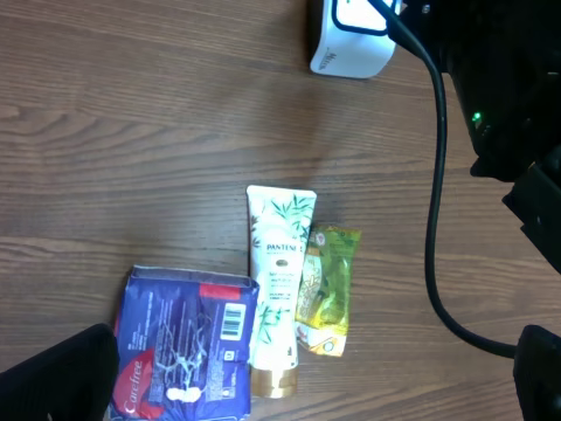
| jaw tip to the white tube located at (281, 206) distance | 0.321 meters |
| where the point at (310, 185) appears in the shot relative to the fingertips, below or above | above |
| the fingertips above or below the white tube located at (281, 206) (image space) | below |
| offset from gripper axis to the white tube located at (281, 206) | left 0.032 meters, down 0.104 meters |
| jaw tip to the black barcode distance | 0.271 meters |
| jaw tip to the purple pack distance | 0.271 meters |
